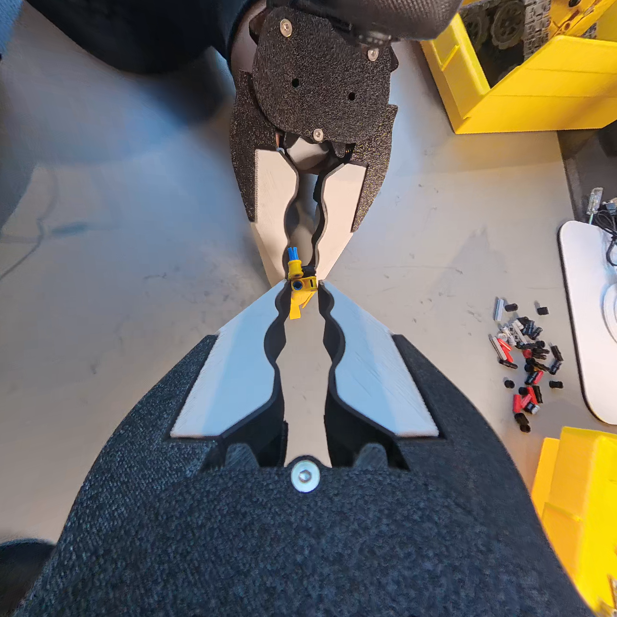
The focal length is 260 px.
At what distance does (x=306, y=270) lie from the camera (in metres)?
0.147

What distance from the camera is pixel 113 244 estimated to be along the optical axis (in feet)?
0.625

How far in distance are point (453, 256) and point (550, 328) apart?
131 mm

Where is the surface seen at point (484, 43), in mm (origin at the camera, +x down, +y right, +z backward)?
(-301, 200, -294)

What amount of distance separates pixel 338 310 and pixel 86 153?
0.777 ft

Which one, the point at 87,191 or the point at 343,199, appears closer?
the point at 343,199

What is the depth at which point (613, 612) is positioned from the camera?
210 mm

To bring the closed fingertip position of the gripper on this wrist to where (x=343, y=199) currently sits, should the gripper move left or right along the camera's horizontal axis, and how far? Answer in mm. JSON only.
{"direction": "right", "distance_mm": 23}

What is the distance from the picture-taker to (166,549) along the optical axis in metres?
0.042

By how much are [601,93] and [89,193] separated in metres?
0.512

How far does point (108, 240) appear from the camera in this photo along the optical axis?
0.624ft

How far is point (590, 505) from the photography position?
0.589 ft

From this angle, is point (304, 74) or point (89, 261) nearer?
point (304, 74)

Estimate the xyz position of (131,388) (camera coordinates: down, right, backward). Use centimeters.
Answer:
(5.4, -11.9, -17.5)

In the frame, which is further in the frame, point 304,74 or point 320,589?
point 304,74

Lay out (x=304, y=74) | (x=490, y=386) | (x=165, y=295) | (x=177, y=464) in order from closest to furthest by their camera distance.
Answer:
(x=177, y=464) → (x=304, y=74) → (x=165, y=295) → (x=490, y=386)

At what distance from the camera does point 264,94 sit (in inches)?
5.15

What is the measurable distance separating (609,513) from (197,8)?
580 mm

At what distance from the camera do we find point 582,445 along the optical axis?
7.82 inches

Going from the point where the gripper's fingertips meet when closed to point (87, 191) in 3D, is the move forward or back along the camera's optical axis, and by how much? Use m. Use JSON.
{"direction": "forward", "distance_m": 0.041}

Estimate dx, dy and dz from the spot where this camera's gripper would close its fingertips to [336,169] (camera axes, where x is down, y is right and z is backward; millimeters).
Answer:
(-70, 17, -5)

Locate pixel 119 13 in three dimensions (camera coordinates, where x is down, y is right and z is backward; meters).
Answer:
(-0.236, -0.151, -0.207)

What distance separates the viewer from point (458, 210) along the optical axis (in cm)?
27.7

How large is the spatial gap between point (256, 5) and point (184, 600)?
0.248m

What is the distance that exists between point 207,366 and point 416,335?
0.201m

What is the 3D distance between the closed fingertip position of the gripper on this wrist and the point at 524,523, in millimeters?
124

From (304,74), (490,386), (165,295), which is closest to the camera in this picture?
(304,74)
